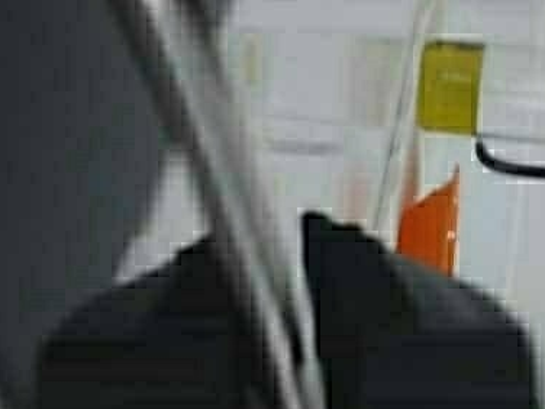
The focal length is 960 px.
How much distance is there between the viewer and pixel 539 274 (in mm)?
1150

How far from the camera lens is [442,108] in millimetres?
767

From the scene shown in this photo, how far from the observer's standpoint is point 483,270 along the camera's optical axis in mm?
1144

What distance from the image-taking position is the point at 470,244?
1.110 metres

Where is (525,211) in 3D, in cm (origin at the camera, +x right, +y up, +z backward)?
(28.5, -0.8, -106.7)

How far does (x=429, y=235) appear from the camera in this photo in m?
0.736

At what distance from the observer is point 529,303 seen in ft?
3.912

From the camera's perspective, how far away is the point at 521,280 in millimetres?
1162

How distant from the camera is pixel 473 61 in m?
0.759

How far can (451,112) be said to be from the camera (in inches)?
30.27
